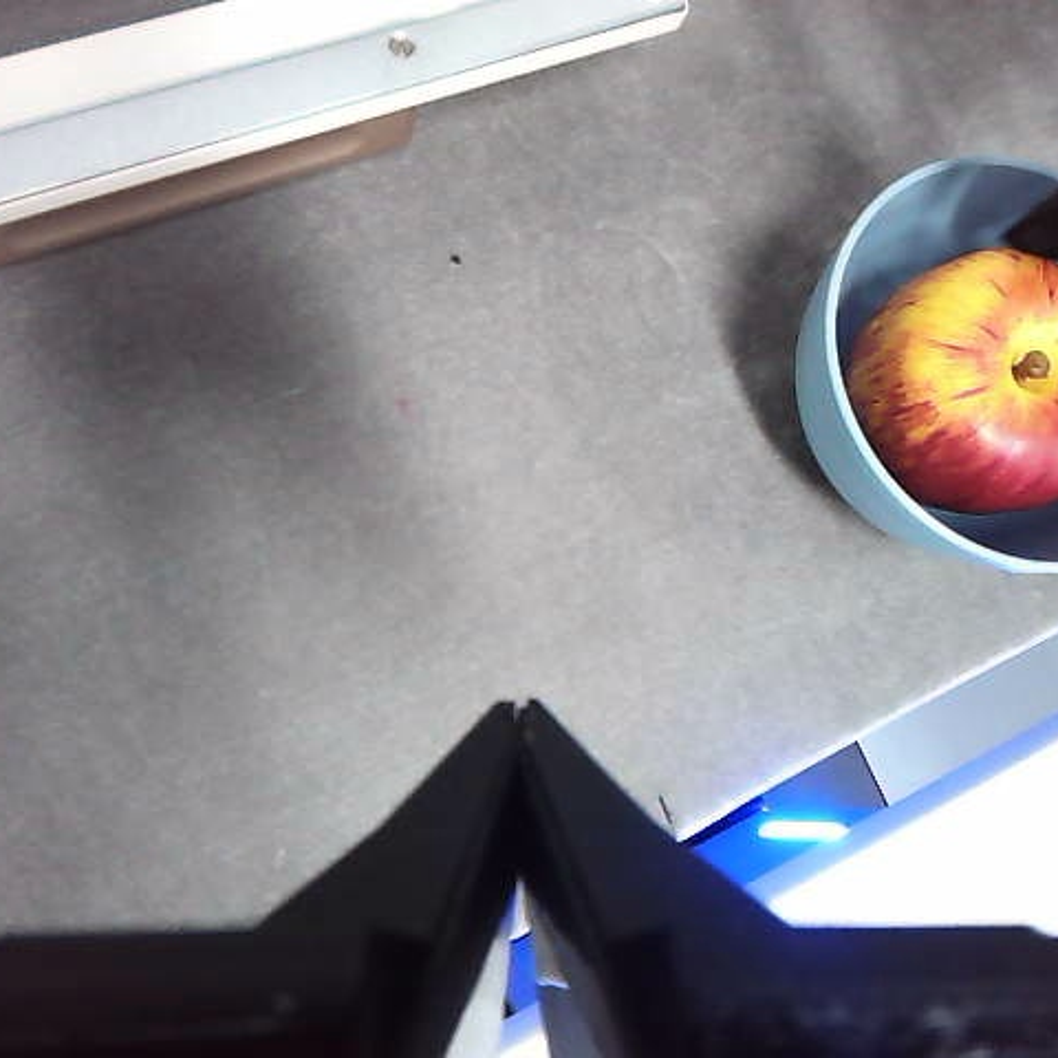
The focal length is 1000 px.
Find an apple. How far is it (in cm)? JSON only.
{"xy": [997, 369], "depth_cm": 26.7}
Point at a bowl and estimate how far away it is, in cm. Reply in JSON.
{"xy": [953, 208], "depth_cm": 30.5}
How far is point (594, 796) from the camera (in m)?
0.10
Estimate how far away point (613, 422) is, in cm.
31.1
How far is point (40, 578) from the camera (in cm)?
26.9
